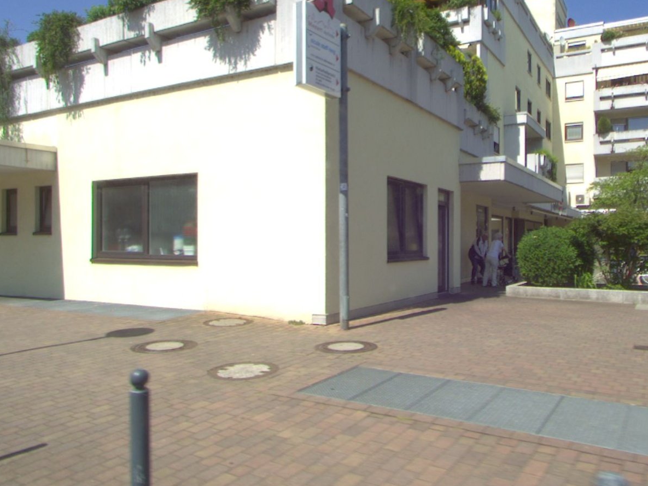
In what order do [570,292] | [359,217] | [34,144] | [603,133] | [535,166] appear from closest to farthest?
1. [359,217]
2. [570,292]
3. [34,144]
4. [535,166]
5. [603,133]

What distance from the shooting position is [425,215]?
11.4m

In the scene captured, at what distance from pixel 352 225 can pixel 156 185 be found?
13.1 feet

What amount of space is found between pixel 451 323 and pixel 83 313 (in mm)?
6119

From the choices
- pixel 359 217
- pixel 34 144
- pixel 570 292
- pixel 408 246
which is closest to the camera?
pixel 359 217

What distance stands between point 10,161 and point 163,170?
3.37 m

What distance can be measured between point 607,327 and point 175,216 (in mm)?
7535

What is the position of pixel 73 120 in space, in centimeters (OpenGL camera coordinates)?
(-513, 244, -1162)

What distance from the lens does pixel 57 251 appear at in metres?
11.9

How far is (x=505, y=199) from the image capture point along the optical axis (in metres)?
18.5

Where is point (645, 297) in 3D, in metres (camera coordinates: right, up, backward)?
(6.77, -1.11, -10.73)

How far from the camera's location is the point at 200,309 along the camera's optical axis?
959 cm

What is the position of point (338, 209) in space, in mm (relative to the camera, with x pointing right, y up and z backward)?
(251, 504, -8397)

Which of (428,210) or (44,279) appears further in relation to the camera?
(44,279)

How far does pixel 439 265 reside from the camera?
12499 mm

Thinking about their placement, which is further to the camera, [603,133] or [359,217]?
[603,133]

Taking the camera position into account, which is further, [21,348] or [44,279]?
[44,279]

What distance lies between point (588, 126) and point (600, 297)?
27.3 metres

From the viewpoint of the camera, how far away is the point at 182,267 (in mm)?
9843

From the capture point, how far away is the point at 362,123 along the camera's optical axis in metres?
9.06

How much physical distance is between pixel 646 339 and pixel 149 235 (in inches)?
334

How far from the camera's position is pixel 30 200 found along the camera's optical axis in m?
12.5

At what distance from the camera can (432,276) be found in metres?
11.6
